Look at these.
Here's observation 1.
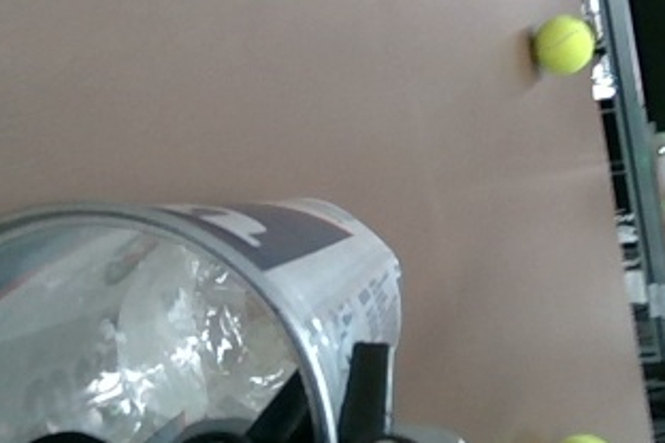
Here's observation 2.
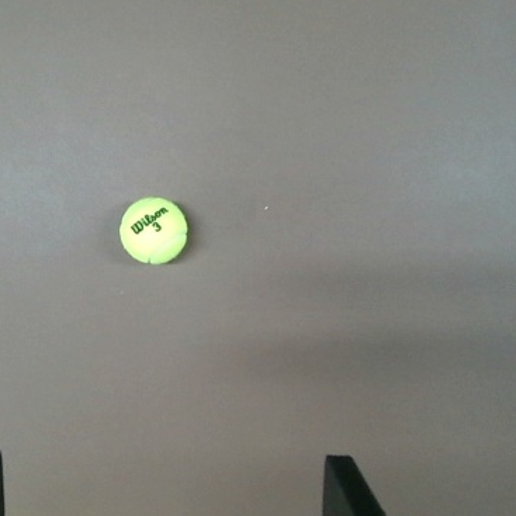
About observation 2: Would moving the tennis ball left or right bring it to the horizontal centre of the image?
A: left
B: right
B: right
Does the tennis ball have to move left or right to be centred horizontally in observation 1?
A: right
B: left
B: left
